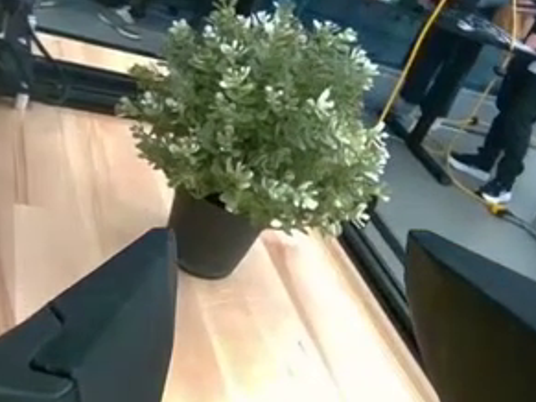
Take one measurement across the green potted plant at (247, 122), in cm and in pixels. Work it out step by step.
Real span ≈ 17.0 cm
Endpoints: (151, 161), (375, 72)
Span in pixels = √((375 − 151)² + (161 − 72)²) = 241 px
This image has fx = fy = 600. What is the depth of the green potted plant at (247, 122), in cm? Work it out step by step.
Distance from the camera = focal length × real span / span in pixels = 600 × 17.0 / 241 = 42.3 cm
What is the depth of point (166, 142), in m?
0.397
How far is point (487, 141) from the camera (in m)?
3.132
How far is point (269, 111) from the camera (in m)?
0.389
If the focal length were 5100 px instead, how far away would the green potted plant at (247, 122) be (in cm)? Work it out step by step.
Distance from the camera = focal length × real span / span in pixels = 5100 × 17.0 / 241 = 359.8 cm
